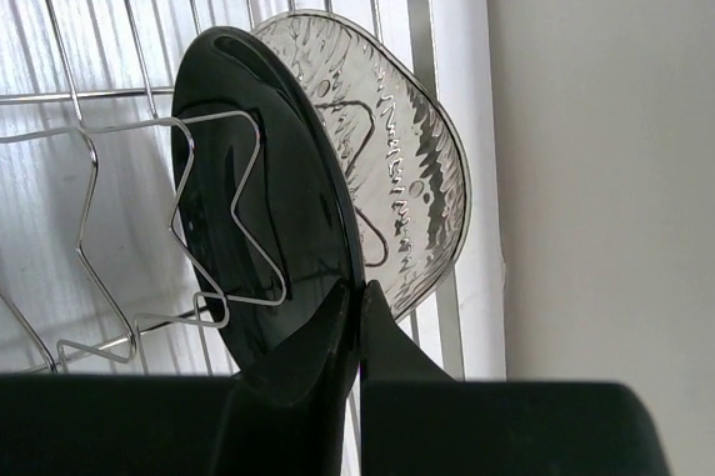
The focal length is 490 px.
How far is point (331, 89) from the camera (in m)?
0.192
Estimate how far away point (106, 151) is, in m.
0.234
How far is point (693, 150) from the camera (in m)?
0.347
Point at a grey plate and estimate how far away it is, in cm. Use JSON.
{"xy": [394, 136], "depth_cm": 18.8}
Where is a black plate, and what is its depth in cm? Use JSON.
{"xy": [294, 205], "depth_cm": 15.8}
